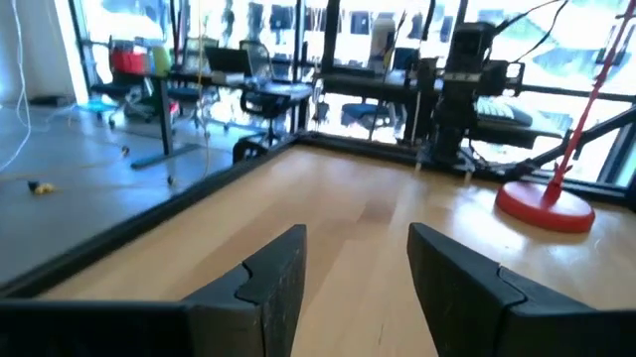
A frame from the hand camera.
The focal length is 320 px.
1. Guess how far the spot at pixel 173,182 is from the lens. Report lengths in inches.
About 99.7in
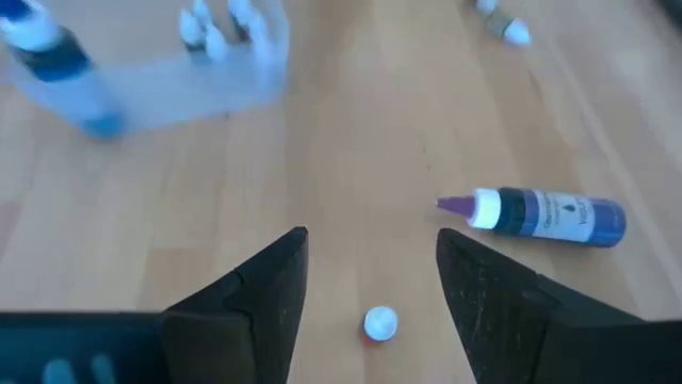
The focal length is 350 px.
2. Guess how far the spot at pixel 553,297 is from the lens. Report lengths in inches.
About 2.5in
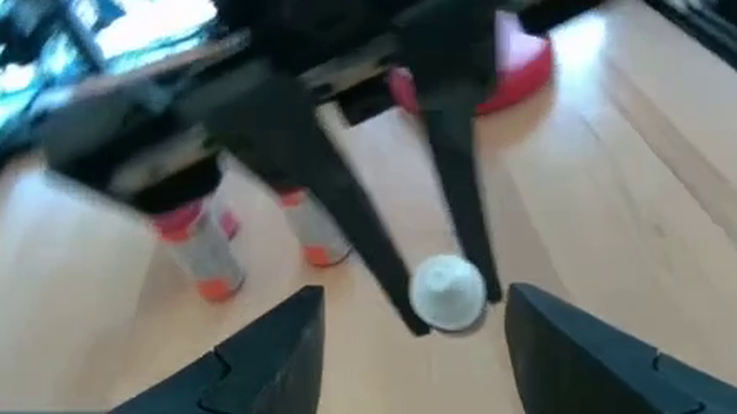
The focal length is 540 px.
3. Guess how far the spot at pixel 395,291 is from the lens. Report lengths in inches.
About 5.5in
